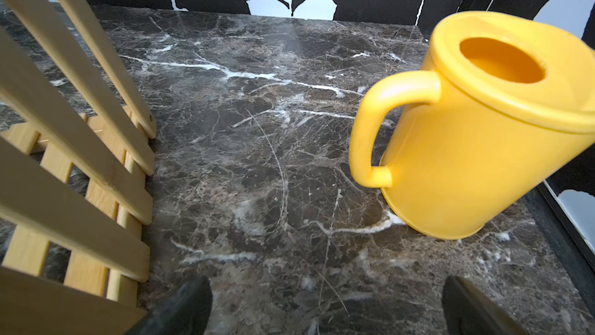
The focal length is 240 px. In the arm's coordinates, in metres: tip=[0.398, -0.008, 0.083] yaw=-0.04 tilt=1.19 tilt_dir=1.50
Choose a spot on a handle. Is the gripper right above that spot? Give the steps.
Handle: pixel (406, 87)
Spot straight below the gripper: (315, 318)
Offset right in the picture ≈ 0.040 m
Offset up in the picture ≈ 0.080 m
Picture right, in the arm's axes = (cos(yaw), sin(yaw)) = (cos(-0.04), sin(-0.04)) = (0.999, -0.040)
Picture up, in the arm's axes = (-sin(yaw), cos(yaw)) = (0.040, 0.999)
Move = offset right × picture right + offset up × picture up = 0.040 × (0.999, -0.040) + 0.080 × (0.040, 0.999) = (0.043, 0.078) m
Target = tip + move = (0.398, -0.008) + (0.043, 0.078) = (0.441, 0.070) m
Length of the move = √(0.043² + 0.078²) = 0.089 m
Lined up (within 0.02 m)? 0.089 ≥ 0.02, so no
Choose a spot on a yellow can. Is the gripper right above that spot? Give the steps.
Yellow can: pixel (513, 96)
Spot straight below the gripper: (315, 318)
Offset right in the picture ≈ 0.077 m
Offset up in the picture ≈ 0.058 m
Picture right, in the arm's axes = (cos(yaw), sin(yaw)) = (cos(-0.04), sin(-0.04)) = (0.999, -0.040)
Picture up, in the arm's axes = (-sin(yaw), cos(yaw)) = (0.040, 0.999)
Move = offset right × picture right + offset up × picture up = 0.077 × (0.999, -0.040) + 0.058 × (0.040, 0.999) = (0.079, 0.055) m
Target = tip + move = (0.398, -0.008) + (0.079, 0.055) = (0.477, 0.047) m
Length of the move = √(0.079² + 0.055²) = 0.096 m
Lined up (within 0.02 m)? 0.096 ≥ 0.02, so no
